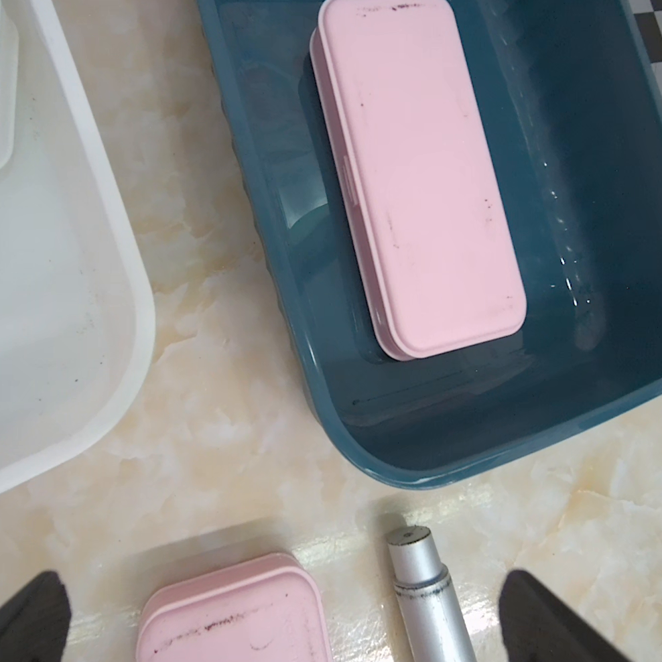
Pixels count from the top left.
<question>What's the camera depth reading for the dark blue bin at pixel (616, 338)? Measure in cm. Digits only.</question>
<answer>28.8</answer>
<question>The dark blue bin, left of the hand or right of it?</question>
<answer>right</answer>
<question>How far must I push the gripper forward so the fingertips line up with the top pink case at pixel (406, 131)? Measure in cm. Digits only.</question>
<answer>20.9</answer>
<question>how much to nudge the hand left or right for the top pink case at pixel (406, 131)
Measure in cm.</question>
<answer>right: 6.6</answer>
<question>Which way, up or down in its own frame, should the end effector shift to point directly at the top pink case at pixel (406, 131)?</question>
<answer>up</answer>
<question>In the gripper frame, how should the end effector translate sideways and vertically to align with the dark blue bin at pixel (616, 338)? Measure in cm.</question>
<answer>right: 21.1, down: 3.9</answer>
